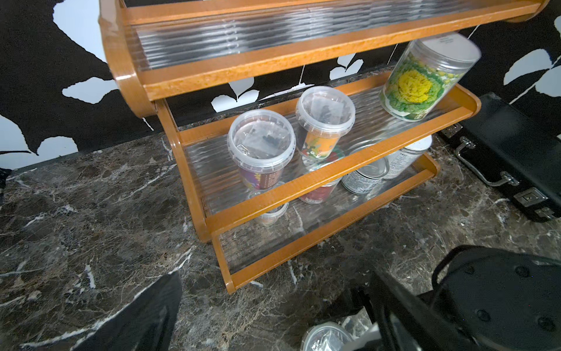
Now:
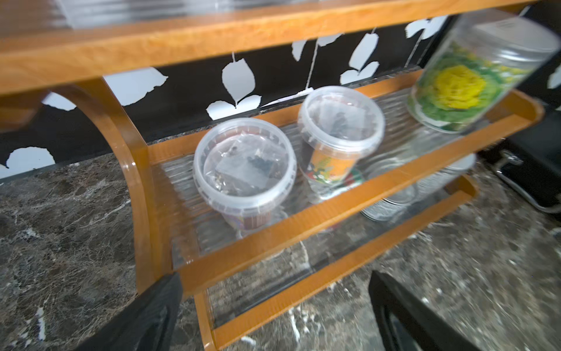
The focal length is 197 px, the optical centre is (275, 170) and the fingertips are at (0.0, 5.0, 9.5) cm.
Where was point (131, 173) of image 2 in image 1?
[178, 149]
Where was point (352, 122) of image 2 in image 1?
[334, 112]
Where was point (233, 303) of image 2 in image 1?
[243, 258]
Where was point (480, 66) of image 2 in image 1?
[427, 71]
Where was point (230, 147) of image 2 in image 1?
[251, 129]
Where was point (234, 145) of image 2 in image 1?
[253, 128]
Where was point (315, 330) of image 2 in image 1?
[309, 276]
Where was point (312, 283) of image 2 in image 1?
[306, 241]
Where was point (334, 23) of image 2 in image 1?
[319, 56]
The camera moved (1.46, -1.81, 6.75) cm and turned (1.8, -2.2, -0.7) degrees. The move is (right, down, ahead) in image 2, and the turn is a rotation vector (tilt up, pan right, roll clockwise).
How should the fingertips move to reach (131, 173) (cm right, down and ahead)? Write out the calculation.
Match in image 1: (178, 149)
Lens distortion: small
With the camera's turn undone = (178, 149) rotated by (-1.8, 2.2, 0.7) degrees = (188, 154)
Disparity in x = 188 - 131 = 57 px
Pixels from centre = 188 - 275 = -87 px
Depth = (focal length × move right - pixels from centre × move ahead) / disparity = (197 × 1.46 - (-87) × 6.75) / 57 = (287.62 - (-587.25)) / 57 = 874.87 / 57 = 15.3 cm
Right of the camera = (x - centre x) × depth / focal length = (131 - 275) × 15.3 / 197 = -11.2 cm
Down from the camera = (y - centre y) × depth / focal length = (173 - 170) × 15.3 / 197 = 0.2 cm
Offset = (right, down, depth) - fingertips = (-11.2, 0.2, 15.3) - (0.0, 5.0, 9.5) = (-11.2, -4.8, 5.8) cm
Between the fingers? no
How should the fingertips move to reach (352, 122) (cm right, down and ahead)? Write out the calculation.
Match in image 1: (334, 112)
Lens distortion: small, but non-square pixels can throw off triangulation
Depth by eye ≈ 16.3 cm
Right of the camera ≈ 6.4 cm
Down from the camera ≈ -3.7 cm
Offset = (right, down, depth) - fingertips = (6.4, -3.7, 16.3) - (0.0, 5.0, 9.5) = (6.4, -8.7, 6.8) cm
Between the fingers? no
